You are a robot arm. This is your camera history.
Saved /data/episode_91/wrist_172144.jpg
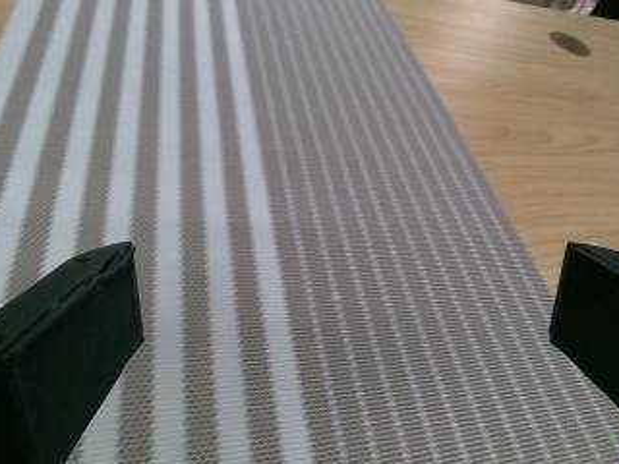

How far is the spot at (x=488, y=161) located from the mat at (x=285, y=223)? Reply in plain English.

Roughly 16.4 centimeters in a straight line.

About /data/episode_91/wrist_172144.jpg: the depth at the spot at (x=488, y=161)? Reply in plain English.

29.5 centimeters from the camera.

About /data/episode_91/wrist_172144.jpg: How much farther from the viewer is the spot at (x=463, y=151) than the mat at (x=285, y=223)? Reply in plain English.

Close to 7.5 centimeters.

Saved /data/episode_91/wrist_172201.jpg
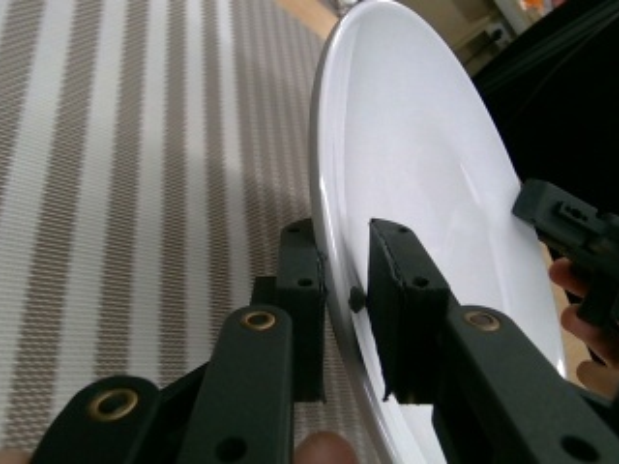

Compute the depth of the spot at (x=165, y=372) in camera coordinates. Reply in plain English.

Maybe 15.5 centimeters.

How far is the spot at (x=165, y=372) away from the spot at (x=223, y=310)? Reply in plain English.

About 3.8 centimeters apart.

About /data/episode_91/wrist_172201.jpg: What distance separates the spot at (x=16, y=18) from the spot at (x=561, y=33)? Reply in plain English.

Approximately 196.9 centimeters.

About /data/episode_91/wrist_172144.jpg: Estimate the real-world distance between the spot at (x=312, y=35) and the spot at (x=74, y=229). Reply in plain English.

Approximately 24.7 centimeters.

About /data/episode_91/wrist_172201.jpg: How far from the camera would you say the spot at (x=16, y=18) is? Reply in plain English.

It's roughly 16.7 centimeters from the lens.

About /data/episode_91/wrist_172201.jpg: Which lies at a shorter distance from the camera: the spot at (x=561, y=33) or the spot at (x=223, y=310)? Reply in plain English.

The spot at (x=223, y=310) is closer to the camera.

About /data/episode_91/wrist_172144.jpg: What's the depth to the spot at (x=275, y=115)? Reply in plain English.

26.9 centimeters.

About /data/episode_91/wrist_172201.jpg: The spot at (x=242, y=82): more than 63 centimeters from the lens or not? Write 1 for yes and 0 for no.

0

